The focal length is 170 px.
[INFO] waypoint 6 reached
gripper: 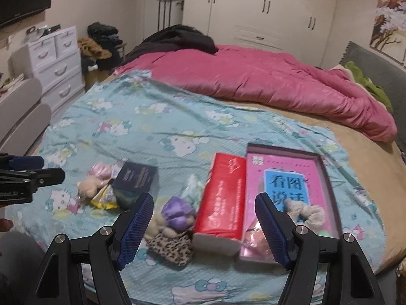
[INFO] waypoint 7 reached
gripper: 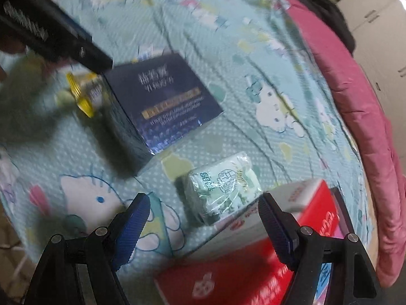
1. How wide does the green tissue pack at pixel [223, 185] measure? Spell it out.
two inches
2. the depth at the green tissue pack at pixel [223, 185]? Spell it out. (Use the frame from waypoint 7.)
six inches
